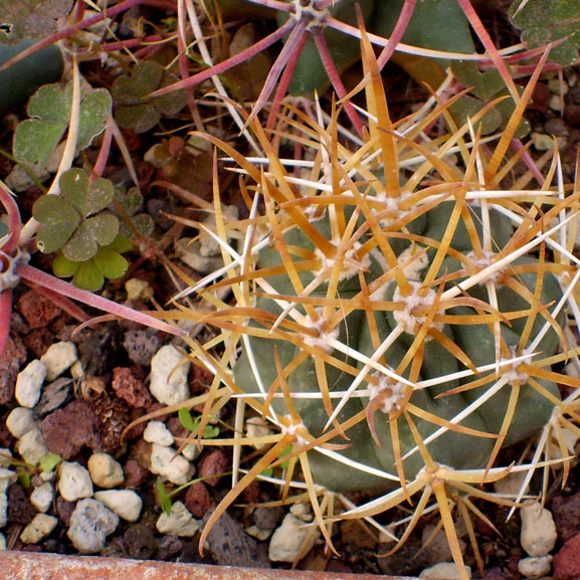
Distance of the green cactus body at pixel x=397, y=351 from the lens? (Unit: inches) Answer in a sentence.
By my estimate, the green cactus body at pixel x=397, y=351 is 9.2 inches from the camera.

I wonder if the small green sprout at pixel x=57, y=121 is further away from the camera than the cactus crown at pixel x=399, y=309.
Yes

Say the depth of pixel x=95, y=196. (Unit: inches) Answer in a sentence.
From the viewpoint of this photo, pixel x=95, y=196 is 10.4 inches away.

The cactus crown at pixel x=399, y=309 to pixel x=572, y=6, how far? (Unit: inches) Answer in a sentence.
The cactus crown at pixel x=399, y=309 and pixel x=572, y=6 are 3.7 inches apart.

Estimate the distance between the camera and pixel x=0, y=302. (Unit: inches) Answer in a sentence.
Looking through the camera, pixel x=0, y=302 is about 10.0 inches away.

